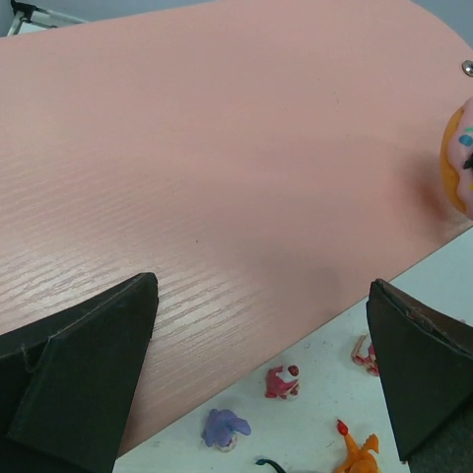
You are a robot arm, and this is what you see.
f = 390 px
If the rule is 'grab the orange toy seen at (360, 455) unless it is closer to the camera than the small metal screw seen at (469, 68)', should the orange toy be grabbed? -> yes
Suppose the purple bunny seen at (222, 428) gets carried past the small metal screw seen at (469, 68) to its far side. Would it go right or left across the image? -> right
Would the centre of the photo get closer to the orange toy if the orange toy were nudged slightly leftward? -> yes
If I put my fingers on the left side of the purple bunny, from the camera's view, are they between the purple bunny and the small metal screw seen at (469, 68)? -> no
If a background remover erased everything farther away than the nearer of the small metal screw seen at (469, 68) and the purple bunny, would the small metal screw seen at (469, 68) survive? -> yes
